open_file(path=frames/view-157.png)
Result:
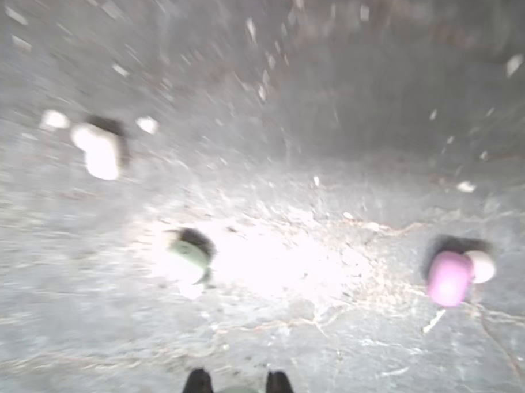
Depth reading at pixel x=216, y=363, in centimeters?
21.2
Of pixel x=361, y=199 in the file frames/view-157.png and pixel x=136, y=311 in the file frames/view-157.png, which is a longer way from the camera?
pixel x=136, y=311 in the file frames/view-157.png
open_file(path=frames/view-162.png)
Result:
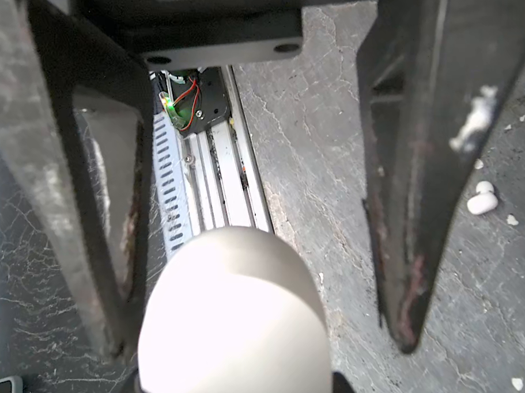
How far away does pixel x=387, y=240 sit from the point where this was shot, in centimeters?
8.8
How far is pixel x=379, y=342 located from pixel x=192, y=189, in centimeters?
24.4
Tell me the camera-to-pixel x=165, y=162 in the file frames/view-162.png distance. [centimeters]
47.3
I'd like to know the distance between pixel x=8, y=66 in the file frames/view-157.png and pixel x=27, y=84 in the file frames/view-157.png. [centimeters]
1.3
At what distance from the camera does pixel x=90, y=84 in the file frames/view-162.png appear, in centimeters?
8.5
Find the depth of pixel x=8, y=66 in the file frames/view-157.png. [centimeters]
18.8
